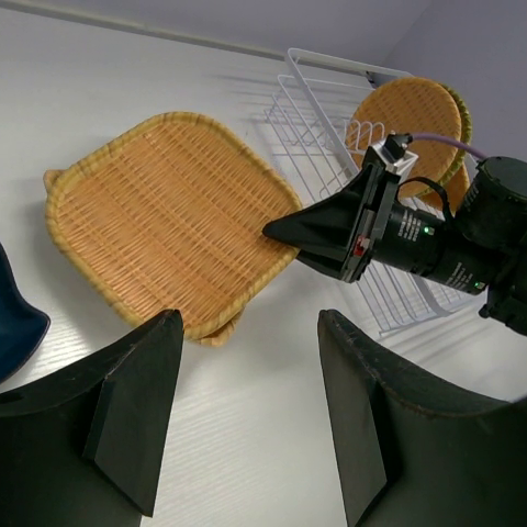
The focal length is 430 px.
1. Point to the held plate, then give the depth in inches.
(163,209), 15 inches
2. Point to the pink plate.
I don't see a pink plate.
